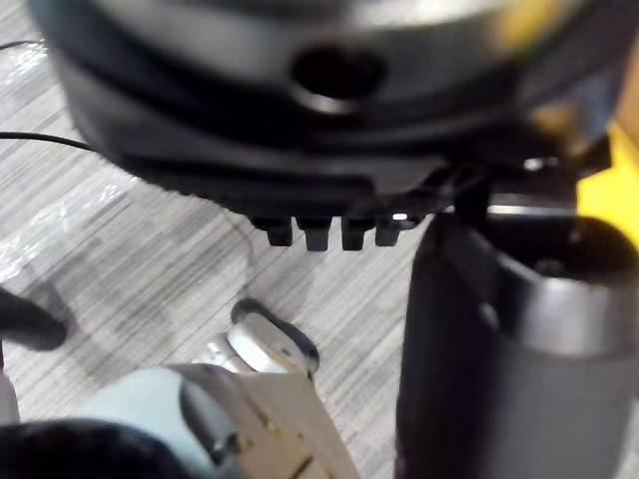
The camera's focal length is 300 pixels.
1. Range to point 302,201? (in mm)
69
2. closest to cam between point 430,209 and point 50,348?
point 430,209
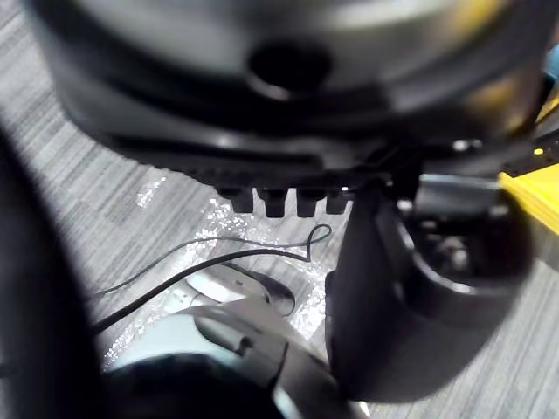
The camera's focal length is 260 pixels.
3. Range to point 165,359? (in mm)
86
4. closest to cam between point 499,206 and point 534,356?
point 499,206
